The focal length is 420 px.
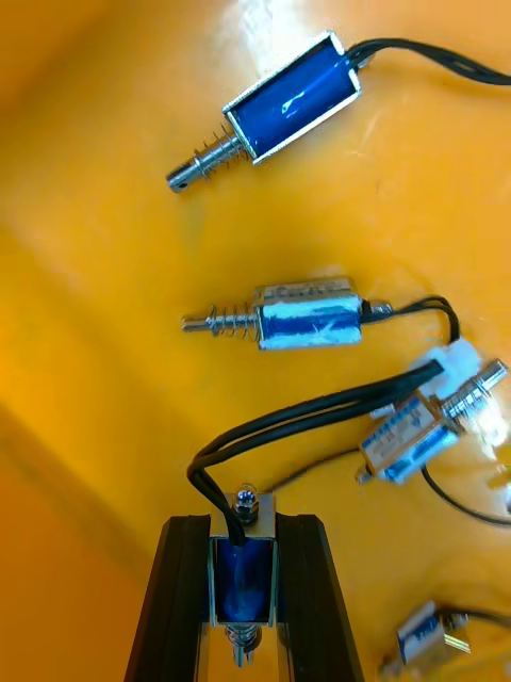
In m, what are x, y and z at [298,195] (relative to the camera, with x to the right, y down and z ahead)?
(0.015, -0.038, 0.119)

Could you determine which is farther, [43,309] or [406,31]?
[43,309]

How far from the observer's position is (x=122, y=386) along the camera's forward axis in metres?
0.146

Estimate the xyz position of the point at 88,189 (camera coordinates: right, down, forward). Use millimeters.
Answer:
(-45, -41, 120)

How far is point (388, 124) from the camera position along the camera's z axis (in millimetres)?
110

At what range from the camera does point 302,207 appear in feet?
0.393

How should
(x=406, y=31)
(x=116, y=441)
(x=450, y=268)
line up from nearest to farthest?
(x=406, y=31) < (x=450, y=268) < (x=116, y=441)

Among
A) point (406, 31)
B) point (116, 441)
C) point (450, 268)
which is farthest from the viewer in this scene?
point (116, 441)

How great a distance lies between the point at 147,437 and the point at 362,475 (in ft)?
0.257

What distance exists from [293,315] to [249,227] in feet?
0.095

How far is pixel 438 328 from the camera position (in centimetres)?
13.3

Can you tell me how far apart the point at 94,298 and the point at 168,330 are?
0.026 meters

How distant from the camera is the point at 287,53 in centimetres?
10.5

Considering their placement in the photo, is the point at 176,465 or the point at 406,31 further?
the point at 176,465

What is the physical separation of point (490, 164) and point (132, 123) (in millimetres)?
98

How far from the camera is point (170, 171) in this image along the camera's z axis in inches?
4.62

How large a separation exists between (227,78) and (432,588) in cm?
21.3

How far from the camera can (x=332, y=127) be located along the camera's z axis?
111 mm

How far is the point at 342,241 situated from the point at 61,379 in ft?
0.344

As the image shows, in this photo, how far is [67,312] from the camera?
0.136 m

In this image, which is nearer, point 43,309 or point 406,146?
point 406,146

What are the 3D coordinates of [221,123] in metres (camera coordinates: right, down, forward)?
(-0.006, -0.056, 0.112)

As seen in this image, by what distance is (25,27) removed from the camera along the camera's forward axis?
4.12 inches
